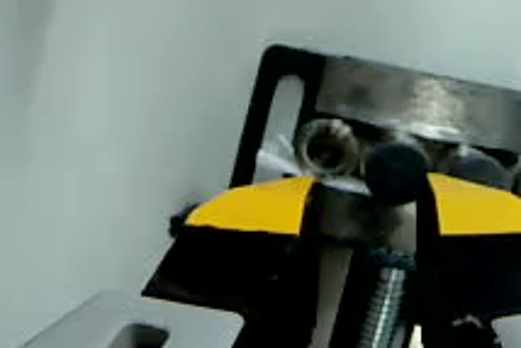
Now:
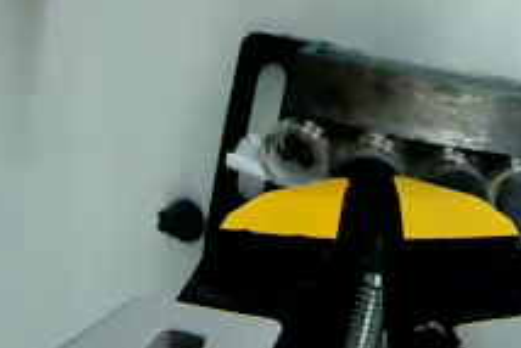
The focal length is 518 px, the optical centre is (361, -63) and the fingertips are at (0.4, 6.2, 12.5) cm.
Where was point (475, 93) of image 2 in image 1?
[488, 97]
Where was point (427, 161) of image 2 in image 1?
[446, 158]
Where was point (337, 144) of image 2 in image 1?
[363, 142]
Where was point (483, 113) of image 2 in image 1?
[495, 114]
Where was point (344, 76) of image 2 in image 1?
[370, 80]
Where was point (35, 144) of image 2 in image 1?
[34, 151]
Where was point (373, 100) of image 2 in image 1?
[397, 102]
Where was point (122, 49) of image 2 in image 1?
[138, 57]
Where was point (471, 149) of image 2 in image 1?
[485, 147]
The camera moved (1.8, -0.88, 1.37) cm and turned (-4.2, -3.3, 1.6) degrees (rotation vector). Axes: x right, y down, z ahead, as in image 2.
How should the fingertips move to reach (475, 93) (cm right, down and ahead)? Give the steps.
In image 1: (488, 97)
Lens distortion: significant, but it mostly cancels in the depth
With the camera's turn undone = (488, 97) rotated by (4.2, 3.3, -1.6) degrees = (521, 54)
Shift in x = 521 − 475 = 46 px
Pixels from centre = 521 − 361 = 160 px
Depth = (focal length × move right − pixels from centre × move ahead) / shift = (518 × 1.8 − 160 × 1.37) / 46 = (932.4 − 219.2) / 46 = 713.2 / 46 = 15.5 cm
Right of the camera ≈ 3.6 cm
Down from the camera ≈ 4.9 cm
From the fingertips = (right, down, depth) − fingertips = (3.6, 4.9, 15.5) − (0.4, 6.2, 12.5) = (3.2, -1.3, 3.0) cm
Between the fingers? no
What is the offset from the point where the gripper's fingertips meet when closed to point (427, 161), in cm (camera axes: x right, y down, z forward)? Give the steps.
In image 1: (446, 158)
Lens distortion: significant, but it mostly cancels in the depth
With the camera's turn undone = (446, 158) rotated by (4.2, 3.3, -1.6) degrees = (480, 114)
Shift in x = 480 − 427 = 53 px
Pixels from centre = 480 − 361 = 119 px
Depth = (focal length × move right − pixels from centre × move ahead) / shift = (518 × 1.8 − 119 × 1.37) / 53 = (932.4 − 163.03) / 53 = 769.37 / 53 = 14.5 cm
Right of the camera ≈ 2.0 cm
Down from the camera ≈ 6.8 cm
From the fingertips = (right, down, depth) − fingertips = (2.0, 6.8, 14.5) − (0.4, 6.2, 12.5) = (1.6, 0.6, 2.0) cm
Between the fingers? no
